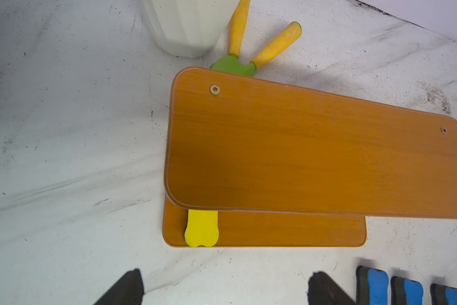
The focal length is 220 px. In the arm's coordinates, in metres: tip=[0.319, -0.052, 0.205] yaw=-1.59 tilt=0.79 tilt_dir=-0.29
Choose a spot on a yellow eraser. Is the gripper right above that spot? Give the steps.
Yellow eraser: at (202, 228)
Where the gripper would land: (187, 247)
Error right in the image ≈ 0.013 m
Error up in the image ≈ 0.021 m
Image right, in the arm's axes = (cos(yaw), sin(yaw)) = (cos(-1.59), sin(-1.59)) = (-0.019, -1.000)
Image up, in the arm's axes = (-sin(yaw), cos(yaw)) = (1.000, -0.019)
Move = error right × image right + error up × image up = 0.013 × (-0.019, -1.000) + 0.021 × (1.000, -0.019) = (0.021, -0.013) m
Target = tip + move = (0.319, -0.052) + (0.021, -0.013) = (0.340, -0.065) m
Length of the move = √(0.021² + (-0.013)²) = 0.025 m
Lined up (within 0.02 m)? 0.025 ≥ 0.02, so no
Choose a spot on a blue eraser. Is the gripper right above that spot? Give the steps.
Blue eraser: at (406, 290)
Where the gripper would land: (187, 247)
Error right in the image ≈ 0.317 m
Error up in the image ≈ -0.061 m
Image right, in the arm's axes = (cos(yaw), sin(yaw)) = (cos(-1.59), sin(-1.59)) = (-0.019, -1.000)
Image up, in the arm's axes = (-sin(yaw), cos(yaw)) = (1.000, -0.019)
Move = error right × image right + error up × image up = 0.317 × (-0.019, -1.000) + (-0.061) × (1.000, -0.019) = (-0.067, -0.316) m
Target = tip + move = (0.319, -0.052) + (-0.067, -0.316) = (0.252, -0.368) m
Length of the move = √((-0.067)² + (-0.316)²) = 0.323 m
Lined up (within 0.02 m)? 0.323 ≥ 0.02, so no
